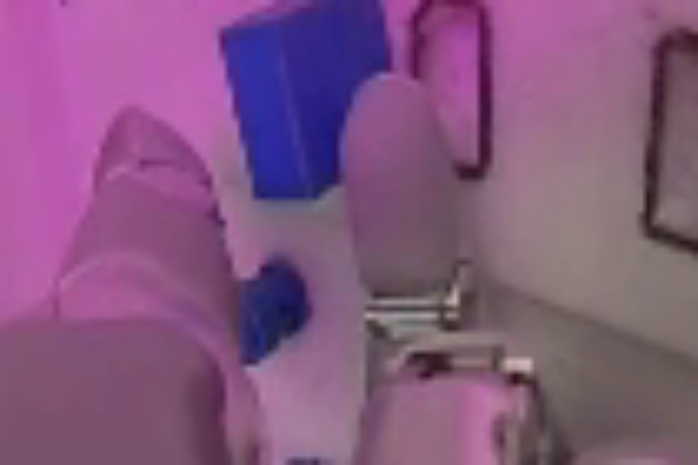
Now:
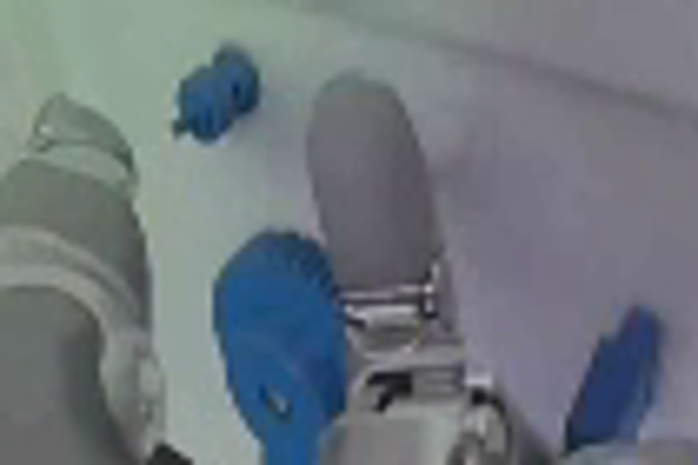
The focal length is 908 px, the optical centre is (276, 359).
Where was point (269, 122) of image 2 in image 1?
[316, 348]
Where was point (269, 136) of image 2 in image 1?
[314, 361]
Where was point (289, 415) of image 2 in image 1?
out of view
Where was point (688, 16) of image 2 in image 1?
out of view
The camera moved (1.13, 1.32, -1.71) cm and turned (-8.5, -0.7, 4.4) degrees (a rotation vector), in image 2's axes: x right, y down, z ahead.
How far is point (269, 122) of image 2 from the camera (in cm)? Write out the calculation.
Match in image 1: (316, 348)
Lens distortion: too large to triangulate
Depth ~ 20.4 cm
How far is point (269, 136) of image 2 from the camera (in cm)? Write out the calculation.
Match in image 1: (314, 361)
Lens distortion: too large to triangulate
Depth ~ 20.6 cm
